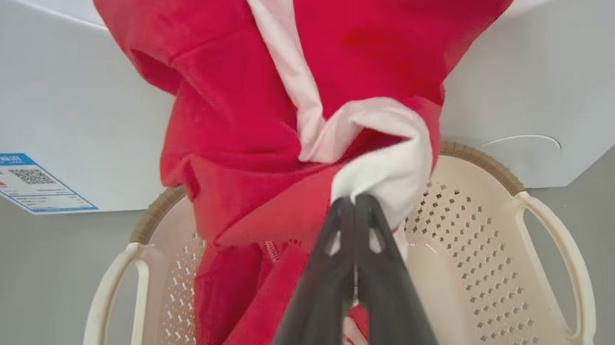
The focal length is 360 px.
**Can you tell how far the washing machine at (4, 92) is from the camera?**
Around 23.8cm

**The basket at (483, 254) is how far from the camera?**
Around 29.6cm

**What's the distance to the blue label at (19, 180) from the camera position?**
Around 34.1cm

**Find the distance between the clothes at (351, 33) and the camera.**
Around 13.9cm

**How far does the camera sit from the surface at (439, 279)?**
Around 34.3cm

